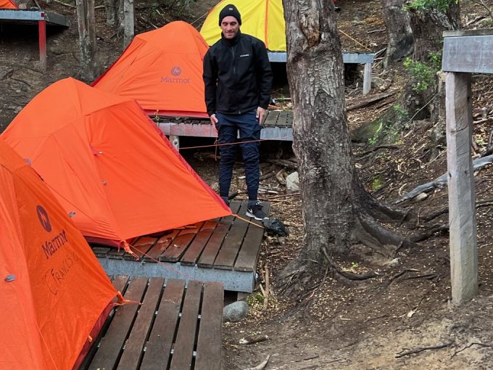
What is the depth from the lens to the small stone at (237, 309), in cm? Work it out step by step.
Edge pixels: (222, 310), (249, 310)
Physical size across the view ~ 19.2 cm
Size in the image = 249 - 222 = 27 px
Focal length ~ 650 px
Depth = focal length * physical size / size in the image = 650 * 19.2 / 27 = 462.2 cm
